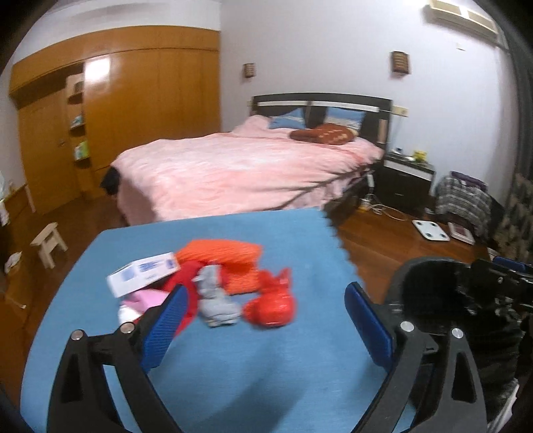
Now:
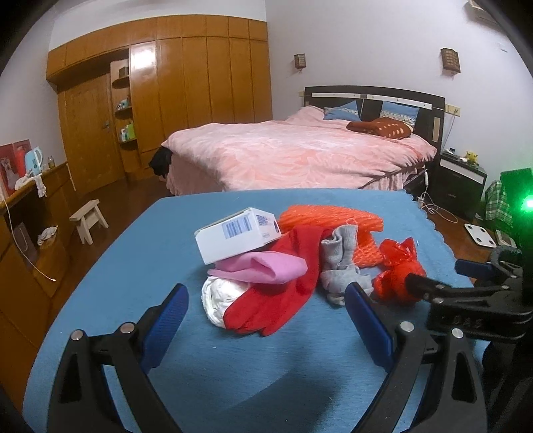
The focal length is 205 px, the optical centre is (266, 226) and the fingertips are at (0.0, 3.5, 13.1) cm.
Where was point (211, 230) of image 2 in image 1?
[114, 277]
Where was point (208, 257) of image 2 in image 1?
[117, 293]
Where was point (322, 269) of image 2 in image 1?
[199, 298]
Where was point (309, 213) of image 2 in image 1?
[197, 250]
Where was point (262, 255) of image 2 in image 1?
[141, 294]
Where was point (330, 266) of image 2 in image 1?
[202, 296]
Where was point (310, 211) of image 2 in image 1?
[199, 248]
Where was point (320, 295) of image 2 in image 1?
[201, 317]
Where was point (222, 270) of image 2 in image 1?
[128, 301]
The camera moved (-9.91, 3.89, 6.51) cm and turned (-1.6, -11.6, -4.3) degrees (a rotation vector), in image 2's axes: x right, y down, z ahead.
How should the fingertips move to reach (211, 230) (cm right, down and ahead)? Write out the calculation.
Match in image 1: (114, 277)
Lens distortion: too large to triangulate
Estimated depth ≈ 16.4 cm
Right of the camera = (x - centre x) · depth / focal length = (211 - 266) · 16.4 / 205 = -4.4 cm
Down from the camera = (y - centre y) · depth / focal length = (230 - 226) · 16.4 / 205 = 0.3 cm
From the fingertips = (right, down, depth) - fingertips = (-4.4, 0.3, 16.4) - (0.0, 3.5, 13.1) = (-4.4, -3.2, 3.3) cm
Would closing now pinch that exact spot? no
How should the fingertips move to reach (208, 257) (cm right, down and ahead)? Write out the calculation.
Match in image 1: (117, 293)
Lens distortion: too large to triangulate
Estimated depth ≈ 16.5 cm
Right of the camera = (x - centre x) · depth / focal length = (208 - 266) · 16.5 / 205 = -4.7 cm
Down from the camera = (y - centre y) · depth / focal length = (257 - 226) · 16.5 / 205 = 2.5 cm
From the fingertips = (right, down, depth) - fingertips = (-4.7, 2.5, 16.5) - (0.0, 3.5, 13.1) = (-4.7, -1.0, 3.4) cm
Would closing now pinch that exact spot? no
